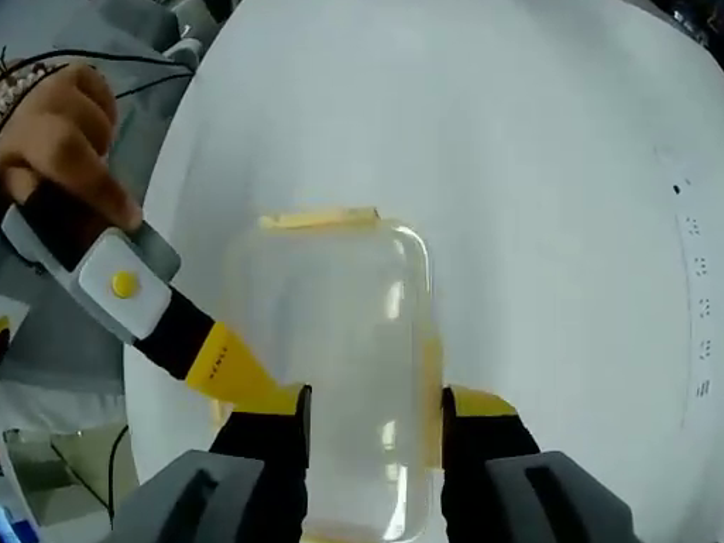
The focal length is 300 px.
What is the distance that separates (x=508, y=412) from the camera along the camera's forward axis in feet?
0.27

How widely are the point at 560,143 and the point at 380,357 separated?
0.770ft

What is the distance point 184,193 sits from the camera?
0.852ft

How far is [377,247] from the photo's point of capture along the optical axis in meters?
0.21

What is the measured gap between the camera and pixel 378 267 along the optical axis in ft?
0.69

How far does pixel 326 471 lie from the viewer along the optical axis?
184 millimetres

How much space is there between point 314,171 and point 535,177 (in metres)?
0.18

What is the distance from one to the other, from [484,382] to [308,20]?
18.13 inches

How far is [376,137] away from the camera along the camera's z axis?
0.23 meters

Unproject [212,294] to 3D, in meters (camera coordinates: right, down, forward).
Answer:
(-0.126, 0.020, 0.229)

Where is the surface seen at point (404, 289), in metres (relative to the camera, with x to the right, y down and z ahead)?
(0.029, 0.013, 0.203)

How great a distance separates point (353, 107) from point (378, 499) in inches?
12.86

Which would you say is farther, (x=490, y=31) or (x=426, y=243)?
(x=490, y=31)

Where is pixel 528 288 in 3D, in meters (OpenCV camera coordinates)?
(0.117, 0.013, 0.187)

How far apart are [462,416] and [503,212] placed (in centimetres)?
16.5

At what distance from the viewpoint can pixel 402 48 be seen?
0.25 meters

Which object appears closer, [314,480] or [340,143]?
[314,480]

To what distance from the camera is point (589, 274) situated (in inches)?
7.04

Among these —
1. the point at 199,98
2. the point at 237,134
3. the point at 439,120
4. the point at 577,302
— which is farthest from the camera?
the point at 199,98

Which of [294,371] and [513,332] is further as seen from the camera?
[294,371]

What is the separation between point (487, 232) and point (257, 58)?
34.1 cm

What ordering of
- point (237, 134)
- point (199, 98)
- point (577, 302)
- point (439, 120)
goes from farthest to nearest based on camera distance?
point (199, 98) > point (237, 134) > point (439, 120) > point (577, 302)

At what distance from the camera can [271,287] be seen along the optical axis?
0.22 meters
